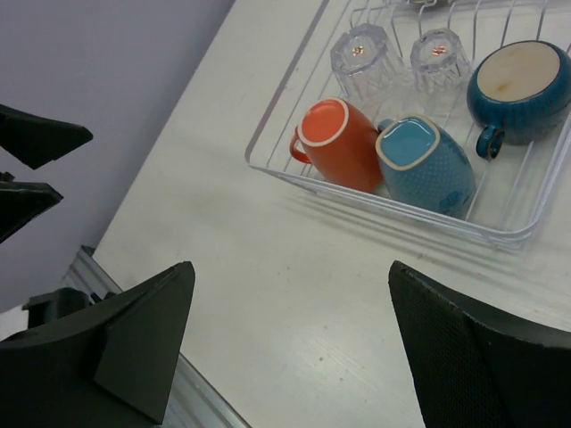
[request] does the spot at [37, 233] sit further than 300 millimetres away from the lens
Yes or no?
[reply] Yes
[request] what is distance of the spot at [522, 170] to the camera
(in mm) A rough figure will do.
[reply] 352
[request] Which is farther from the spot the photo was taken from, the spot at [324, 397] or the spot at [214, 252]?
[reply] spot at [214, 252]
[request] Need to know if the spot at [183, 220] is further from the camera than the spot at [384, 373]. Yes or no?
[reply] Yes
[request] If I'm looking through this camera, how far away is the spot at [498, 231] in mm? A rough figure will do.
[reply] 312
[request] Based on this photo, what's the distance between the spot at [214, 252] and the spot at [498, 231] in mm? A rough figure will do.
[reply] 392
